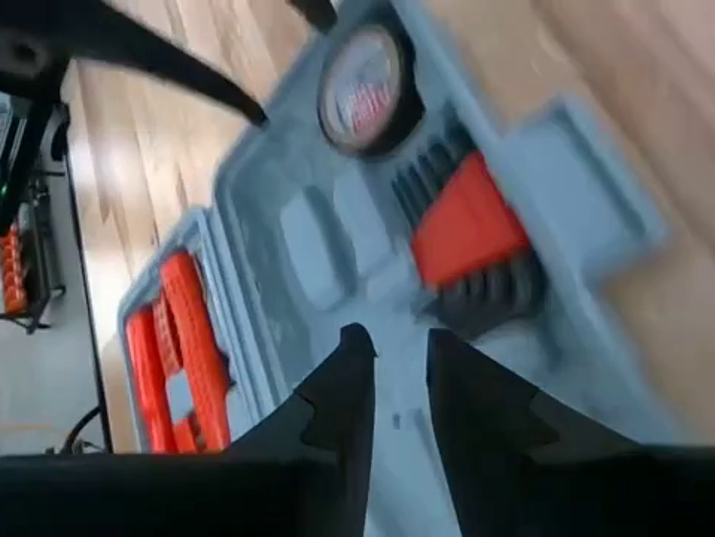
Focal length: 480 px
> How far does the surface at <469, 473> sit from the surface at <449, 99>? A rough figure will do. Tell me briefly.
My estimate is 102 mm.
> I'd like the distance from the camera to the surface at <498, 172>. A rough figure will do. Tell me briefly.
126 mm from the camera.
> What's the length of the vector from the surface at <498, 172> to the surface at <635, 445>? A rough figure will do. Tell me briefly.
About 81 mm, straight-line.
